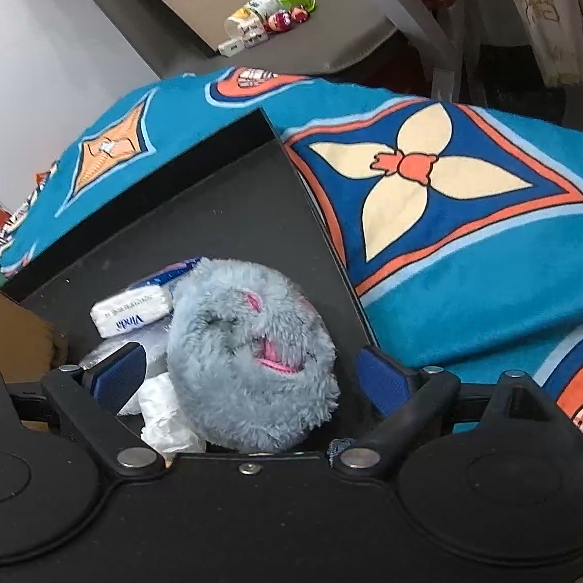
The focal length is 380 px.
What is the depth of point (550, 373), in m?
0.121
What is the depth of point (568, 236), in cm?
14.0
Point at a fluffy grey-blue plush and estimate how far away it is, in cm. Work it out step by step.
Position in the image: (252, 351)
Edge pixels: (167, 355), (334, 355)
Size in pixels = 334 - 167 = 167 px
Actual size ≈ 6.4 cm
Depth = focal length * actual size / size in pixels = 380 * 6.4 / 167 = 14.6 cm
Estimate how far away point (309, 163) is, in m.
0.254
